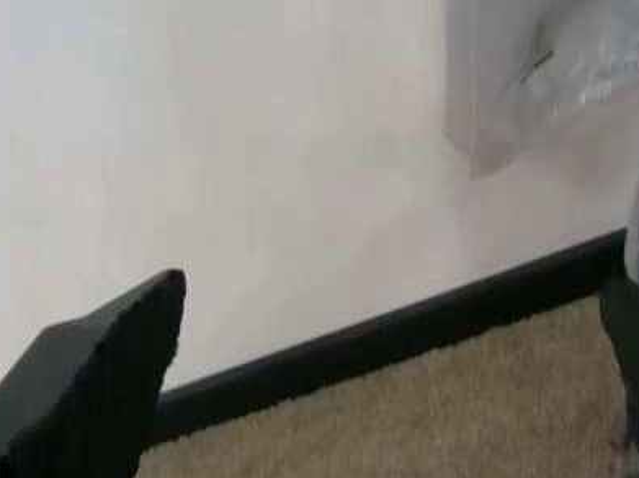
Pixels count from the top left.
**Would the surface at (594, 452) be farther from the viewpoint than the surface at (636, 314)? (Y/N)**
Y

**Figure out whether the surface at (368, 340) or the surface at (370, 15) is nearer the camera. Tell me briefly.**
Going with the surface at (370, 15).

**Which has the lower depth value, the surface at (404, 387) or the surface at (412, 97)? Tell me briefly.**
That's the surface at (412, 97).

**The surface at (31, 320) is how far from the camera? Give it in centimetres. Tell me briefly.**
Estimated at 48.1 centimetres.

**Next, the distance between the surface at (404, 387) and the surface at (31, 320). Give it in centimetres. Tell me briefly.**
About 34.7 centimetres.

